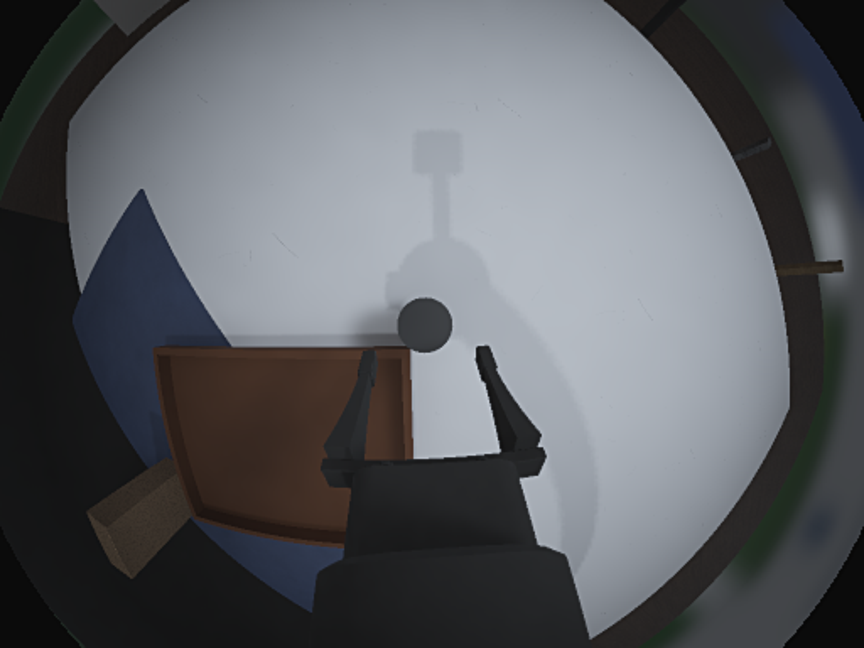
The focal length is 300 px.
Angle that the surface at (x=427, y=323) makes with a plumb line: 90°
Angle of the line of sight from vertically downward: 6°
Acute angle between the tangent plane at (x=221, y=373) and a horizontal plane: 0°
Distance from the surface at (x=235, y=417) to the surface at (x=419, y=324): 22.4 centimeters
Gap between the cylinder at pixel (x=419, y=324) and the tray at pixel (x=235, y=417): 0.4 centimeters
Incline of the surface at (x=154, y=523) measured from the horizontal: 90°
